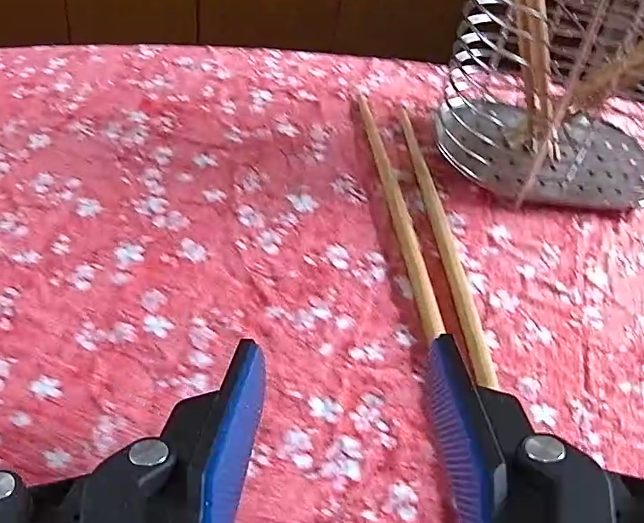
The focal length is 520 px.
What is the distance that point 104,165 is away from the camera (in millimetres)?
229

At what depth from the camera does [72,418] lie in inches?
5.90

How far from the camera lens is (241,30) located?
1.284 meters

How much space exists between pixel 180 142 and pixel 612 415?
226 millimetres

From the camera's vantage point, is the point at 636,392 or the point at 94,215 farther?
the point at 94,215

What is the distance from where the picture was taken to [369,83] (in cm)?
30.2

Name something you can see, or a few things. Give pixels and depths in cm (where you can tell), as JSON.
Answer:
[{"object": "chopsticks", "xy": [419, 263], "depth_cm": 20.4}, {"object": "rack", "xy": [589, 68]}]

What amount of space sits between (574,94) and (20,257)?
0.859 feet

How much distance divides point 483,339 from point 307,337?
0.205 ft

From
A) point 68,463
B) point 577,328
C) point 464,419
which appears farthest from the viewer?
point 577,328

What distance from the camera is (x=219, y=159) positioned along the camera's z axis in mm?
240

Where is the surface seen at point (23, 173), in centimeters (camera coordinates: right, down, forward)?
(-14.3, -3.9, 21.9)

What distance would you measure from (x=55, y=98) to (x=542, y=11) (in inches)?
10.07

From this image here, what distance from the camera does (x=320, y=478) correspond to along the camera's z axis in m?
0.149

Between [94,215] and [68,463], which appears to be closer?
[68,463]

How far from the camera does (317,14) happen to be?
4.138 ft

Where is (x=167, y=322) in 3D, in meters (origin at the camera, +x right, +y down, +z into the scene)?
(-0.054, 0.022, 0.179)

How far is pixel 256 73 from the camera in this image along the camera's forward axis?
11.66 inches
